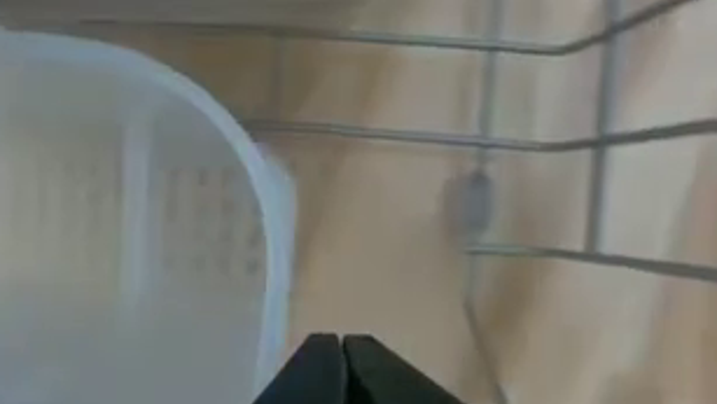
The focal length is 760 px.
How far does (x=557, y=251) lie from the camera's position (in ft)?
0.759

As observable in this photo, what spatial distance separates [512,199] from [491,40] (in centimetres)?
4.8

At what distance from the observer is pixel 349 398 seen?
8.7 centimetres

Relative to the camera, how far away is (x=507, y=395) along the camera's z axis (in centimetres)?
23.1

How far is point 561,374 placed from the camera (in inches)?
9.09

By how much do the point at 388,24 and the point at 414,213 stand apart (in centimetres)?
5.8

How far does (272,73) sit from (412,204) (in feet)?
0.192

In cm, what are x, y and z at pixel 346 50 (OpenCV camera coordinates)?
(-0.4, -4.6, 23.3)

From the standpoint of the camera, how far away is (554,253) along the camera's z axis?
232 mm

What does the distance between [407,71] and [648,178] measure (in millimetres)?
77

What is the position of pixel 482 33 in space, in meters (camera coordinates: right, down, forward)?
(0.036, -0.050, 0.232)

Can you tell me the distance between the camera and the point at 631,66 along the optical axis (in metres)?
0.232

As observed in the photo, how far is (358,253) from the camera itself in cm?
23.2

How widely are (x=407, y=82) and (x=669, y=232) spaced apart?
8.8cm

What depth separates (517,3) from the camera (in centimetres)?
23.2

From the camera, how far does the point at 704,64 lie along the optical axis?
231 millimetres

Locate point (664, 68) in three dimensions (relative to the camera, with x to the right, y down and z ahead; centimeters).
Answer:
(8.8, -3.8, 23.1)
